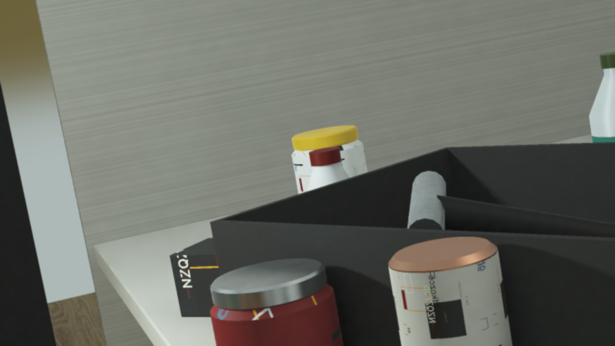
How far is pixel (383,34) from me, looking through this camera? [inches] Leave out the unit. 66.6
depth of the jar near (275,305)
[inches] Leave out the unit. 29.0
the camera and the hammer near (489,215) more than 20 in apart? (yes/no) yes
Which is the far one, pixel (138,55) or pixel (305,174)? pixel (138,55)
Which is closer: pixel (300,182), pixel (208,325)? pixel (208,325)
Distance from camera: which is greater, pixel (321,189) or pixel (484,278)? pixel (321,189)
